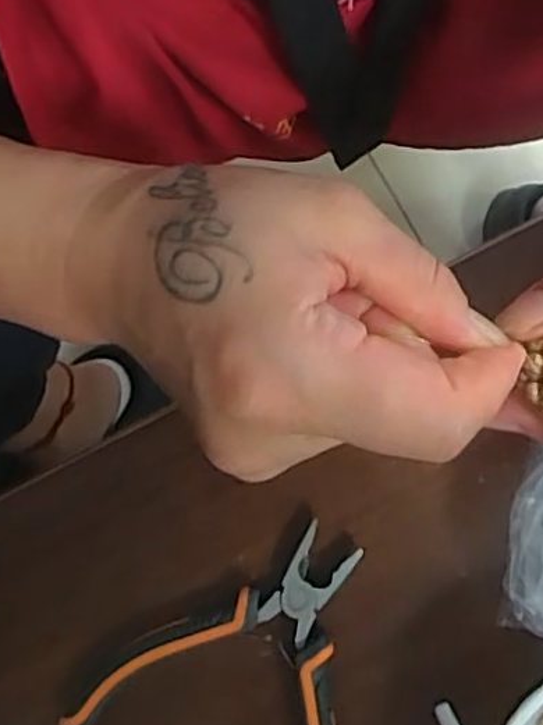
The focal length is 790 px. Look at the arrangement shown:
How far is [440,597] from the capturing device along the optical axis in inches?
11.70

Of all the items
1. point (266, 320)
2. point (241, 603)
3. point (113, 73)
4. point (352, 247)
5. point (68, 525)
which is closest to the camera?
point (266, 320)

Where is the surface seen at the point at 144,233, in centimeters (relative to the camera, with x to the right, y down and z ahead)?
(-3.1, -3.2, 19.6)

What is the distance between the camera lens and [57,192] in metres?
0.21

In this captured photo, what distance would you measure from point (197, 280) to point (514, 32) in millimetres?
317

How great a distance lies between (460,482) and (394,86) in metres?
0.25

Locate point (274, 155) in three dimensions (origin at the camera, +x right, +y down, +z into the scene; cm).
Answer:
(0.2, -13.0, 49.1)

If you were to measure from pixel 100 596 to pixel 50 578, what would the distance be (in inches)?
0.83

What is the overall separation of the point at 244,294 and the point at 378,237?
0.04 m

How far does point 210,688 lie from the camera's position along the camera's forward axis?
29.9cm

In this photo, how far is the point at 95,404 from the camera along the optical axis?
675 mm

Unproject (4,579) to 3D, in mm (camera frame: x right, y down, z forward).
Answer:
(-101, 82, 317)

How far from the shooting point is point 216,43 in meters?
0.41

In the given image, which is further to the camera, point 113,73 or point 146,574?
point 113,73

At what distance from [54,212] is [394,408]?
10.2cm

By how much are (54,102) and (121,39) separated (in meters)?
0.04

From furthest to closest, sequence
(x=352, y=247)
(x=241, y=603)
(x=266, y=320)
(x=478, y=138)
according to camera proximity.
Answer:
(x=478, y=138), (x=241, y=603), (x=352, y=247), (x=266, y=320)

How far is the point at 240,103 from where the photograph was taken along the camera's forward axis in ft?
1.42

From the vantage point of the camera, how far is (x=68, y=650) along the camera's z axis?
31.1cm

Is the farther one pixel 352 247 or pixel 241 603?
pixel 241 603

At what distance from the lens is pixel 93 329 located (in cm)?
21.8

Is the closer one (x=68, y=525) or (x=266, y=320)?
(x=266, y=320)

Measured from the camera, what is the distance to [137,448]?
31.8cm
